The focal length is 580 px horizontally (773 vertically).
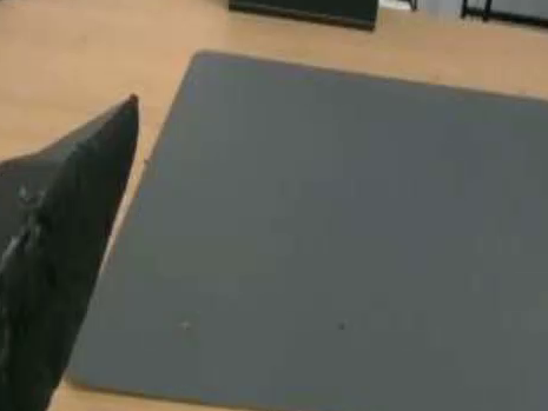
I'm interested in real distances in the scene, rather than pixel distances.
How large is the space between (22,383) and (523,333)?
321 mm

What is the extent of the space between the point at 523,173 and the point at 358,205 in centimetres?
16.6

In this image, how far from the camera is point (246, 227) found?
0.406 m

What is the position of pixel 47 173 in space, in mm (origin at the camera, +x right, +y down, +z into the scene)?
(-38, -4, 99)

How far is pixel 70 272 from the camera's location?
0.103m

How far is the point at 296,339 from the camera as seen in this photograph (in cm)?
33.2

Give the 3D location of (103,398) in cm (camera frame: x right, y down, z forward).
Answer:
(-8.5, 7.2, 30.1)

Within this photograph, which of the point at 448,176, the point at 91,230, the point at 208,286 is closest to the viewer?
the point at 91,230

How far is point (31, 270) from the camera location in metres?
0.091

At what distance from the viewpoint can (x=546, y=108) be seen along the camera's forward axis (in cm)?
60.2

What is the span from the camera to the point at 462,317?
0.353 meters

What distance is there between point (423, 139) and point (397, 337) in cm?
22.4

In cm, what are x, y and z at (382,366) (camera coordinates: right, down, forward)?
(6.1, 6.7, 32.1)

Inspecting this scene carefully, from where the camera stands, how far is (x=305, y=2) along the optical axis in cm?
74.1

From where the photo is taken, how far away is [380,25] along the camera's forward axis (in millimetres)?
775

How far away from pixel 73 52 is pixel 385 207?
35.8 cm

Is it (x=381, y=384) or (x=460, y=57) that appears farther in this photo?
(x=460, y=57)

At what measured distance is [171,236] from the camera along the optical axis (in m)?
0.391

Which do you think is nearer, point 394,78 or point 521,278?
point 521,278

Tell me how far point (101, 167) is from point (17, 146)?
1.255ft

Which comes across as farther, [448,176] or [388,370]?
[448,176]

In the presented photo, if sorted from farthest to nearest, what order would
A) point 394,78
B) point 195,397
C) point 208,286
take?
point 394,78, point 208,286, point 195,397

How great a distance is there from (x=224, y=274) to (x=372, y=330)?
0.096 metres
